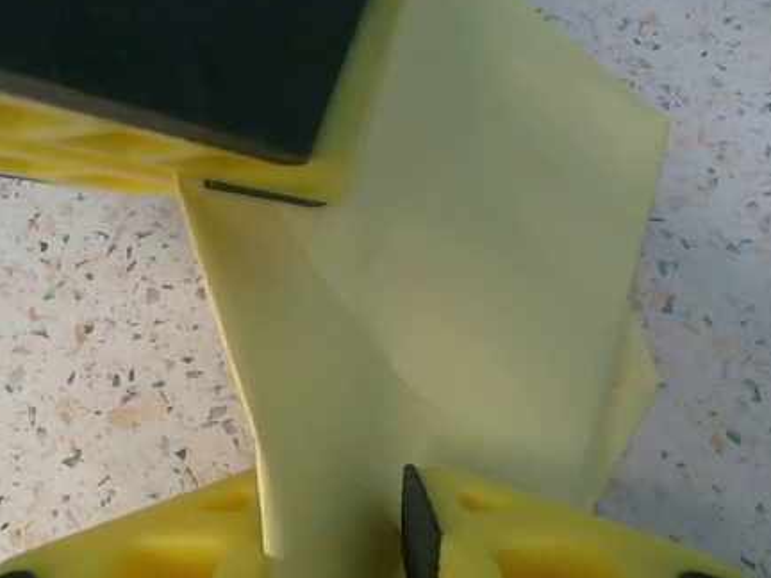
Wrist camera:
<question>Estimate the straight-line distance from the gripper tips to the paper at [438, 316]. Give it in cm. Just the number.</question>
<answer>5.2</answer>
